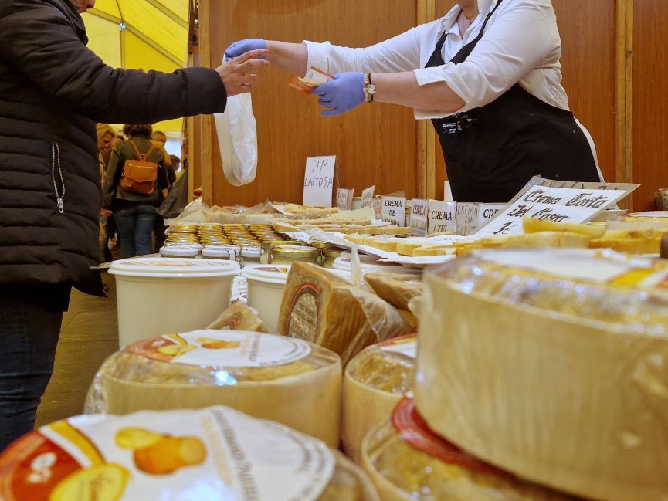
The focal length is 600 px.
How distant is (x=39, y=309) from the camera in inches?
59.0

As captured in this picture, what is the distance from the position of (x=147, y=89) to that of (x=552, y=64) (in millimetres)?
1305

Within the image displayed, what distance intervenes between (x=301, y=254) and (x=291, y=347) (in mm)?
659

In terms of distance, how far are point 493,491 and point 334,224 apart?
75.6 inches

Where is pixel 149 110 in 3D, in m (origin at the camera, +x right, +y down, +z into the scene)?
(-0.45, -0.35, 1.46)

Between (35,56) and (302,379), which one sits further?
(35,56)

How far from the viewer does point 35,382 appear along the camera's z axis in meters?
1.52

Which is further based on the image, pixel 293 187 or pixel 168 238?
pixel 293 187

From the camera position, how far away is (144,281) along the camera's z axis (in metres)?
1.03

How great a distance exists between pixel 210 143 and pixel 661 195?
9.11 ft

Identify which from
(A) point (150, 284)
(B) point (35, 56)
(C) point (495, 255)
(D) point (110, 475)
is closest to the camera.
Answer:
(D) point (110, 475)

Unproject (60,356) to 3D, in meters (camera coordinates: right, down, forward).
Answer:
(-1.75, 0.67, 3.88)

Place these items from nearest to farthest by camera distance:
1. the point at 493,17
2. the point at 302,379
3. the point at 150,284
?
the point at 302,379 < the point at 150,284 < the point at 493,17

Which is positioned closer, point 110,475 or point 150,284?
point 110,475

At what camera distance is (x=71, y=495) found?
357mm

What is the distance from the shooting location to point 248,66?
65.0 inches

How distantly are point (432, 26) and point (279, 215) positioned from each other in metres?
1.11

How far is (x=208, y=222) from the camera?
2762 mm

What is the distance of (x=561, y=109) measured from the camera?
1994 millimetres

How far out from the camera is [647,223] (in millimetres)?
1261

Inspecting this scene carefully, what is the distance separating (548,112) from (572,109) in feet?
7.29

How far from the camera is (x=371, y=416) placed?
0.58 metres

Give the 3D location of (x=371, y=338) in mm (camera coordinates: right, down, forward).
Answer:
(48, 113, 785)
